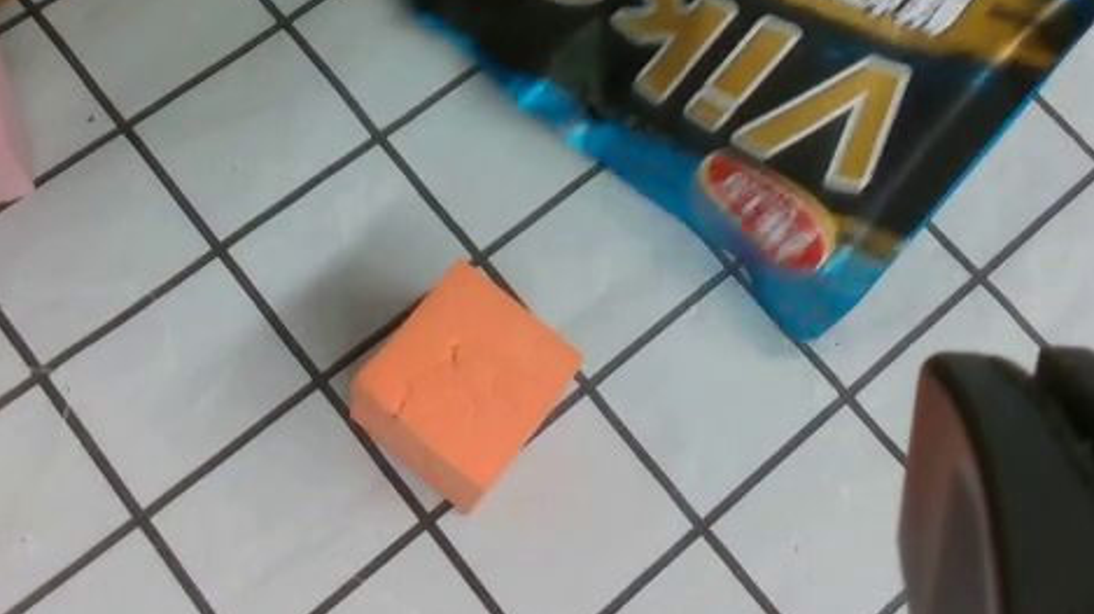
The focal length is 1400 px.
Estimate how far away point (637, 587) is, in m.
0.30
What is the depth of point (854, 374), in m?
0.33
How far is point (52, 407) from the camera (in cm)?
31.1
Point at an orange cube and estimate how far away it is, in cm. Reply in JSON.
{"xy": [458, 391], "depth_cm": 28.8}
